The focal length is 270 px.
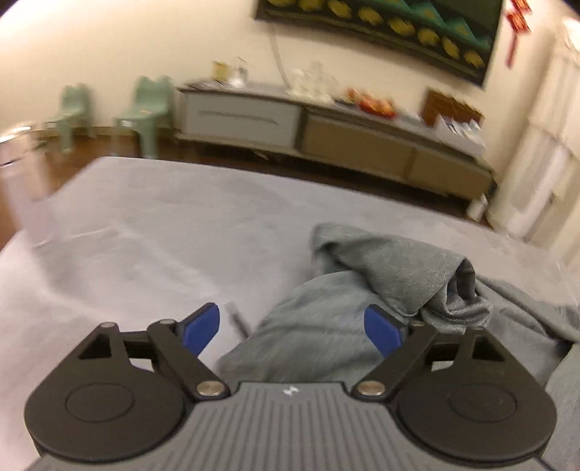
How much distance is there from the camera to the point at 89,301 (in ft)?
0.765

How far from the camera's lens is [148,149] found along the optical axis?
53.62 inches

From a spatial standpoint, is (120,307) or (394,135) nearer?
(120,307)

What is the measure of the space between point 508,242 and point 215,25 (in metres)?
1.790

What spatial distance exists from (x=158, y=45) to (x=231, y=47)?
0.515 meters

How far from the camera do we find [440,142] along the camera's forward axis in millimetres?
1202

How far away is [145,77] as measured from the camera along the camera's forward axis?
53.41 inches

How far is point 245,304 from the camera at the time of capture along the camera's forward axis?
10.89 inches

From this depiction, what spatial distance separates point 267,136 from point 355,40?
31.95 inches

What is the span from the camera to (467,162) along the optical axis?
123.3cm

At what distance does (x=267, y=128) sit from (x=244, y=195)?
3.293 feet

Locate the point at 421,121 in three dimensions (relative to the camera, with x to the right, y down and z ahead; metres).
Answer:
(0.792, -0.777, 1.407)

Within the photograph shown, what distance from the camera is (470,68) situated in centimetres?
110.1

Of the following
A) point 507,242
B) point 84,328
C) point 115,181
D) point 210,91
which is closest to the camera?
point 84,328

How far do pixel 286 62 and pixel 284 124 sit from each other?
1.584 feet

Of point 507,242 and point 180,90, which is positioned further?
point 180,90

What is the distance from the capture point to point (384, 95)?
1.416 m

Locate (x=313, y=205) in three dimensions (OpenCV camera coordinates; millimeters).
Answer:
(33, -70, 442)

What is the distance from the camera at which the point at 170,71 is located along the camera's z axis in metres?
1.370

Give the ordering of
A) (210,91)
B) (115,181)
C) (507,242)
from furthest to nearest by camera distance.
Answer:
(210,91) → (507,242) → (115,181)

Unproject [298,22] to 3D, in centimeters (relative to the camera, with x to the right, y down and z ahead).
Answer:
(3.2, -123.8, 110.5)

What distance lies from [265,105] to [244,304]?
3.963ft
